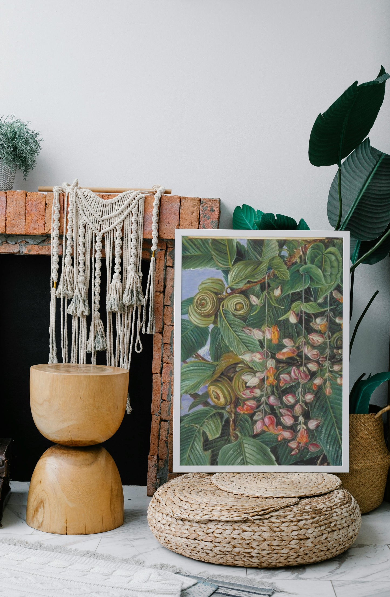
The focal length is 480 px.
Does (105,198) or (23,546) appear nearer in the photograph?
(23,546)

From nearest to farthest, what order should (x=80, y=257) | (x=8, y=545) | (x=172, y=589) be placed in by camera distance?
(x=172, y=589) < (x=8, y=545) < (x=80, y=257)

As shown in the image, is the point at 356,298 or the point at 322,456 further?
the point at 356,298

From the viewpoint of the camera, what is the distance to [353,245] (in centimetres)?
205

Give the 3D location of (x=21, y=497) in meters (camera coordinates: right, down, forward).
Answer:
(-0.71, 0.82, 1.97)

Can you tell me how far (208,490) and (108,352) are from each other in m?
0.72

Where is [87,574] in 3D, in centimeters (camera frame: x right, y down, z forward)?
(-30, 76, 133)

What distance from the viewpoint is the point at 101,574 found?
1.33 m

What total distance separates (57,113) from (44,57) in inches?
10.5

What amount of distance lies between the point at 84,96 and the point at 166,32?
475mm

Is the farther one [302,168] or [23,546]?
[302,168]

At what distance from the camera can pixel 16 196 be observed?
6.53ft

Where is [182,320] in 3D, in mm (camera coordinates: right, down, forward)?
(-46, 81, 1787)

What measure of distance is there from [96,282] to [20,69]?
1.09 m

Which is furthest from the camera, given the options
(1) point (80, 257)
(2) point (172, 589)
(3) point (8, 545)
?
(1) point (80, 257)

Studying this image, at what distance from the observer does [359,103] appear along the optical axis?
1705mm

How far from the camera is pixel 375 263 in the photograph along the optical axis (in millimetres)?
2166

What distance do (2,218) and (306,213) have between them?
4.40 feet

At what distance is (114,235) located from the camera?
6.54ft

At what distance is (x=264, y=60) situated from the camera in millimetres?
2199

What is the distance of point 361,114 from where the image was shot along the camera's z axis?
1741mm

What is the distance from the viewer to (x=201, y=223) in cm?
200

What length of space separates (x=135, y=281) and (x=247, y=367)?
22.7 inches
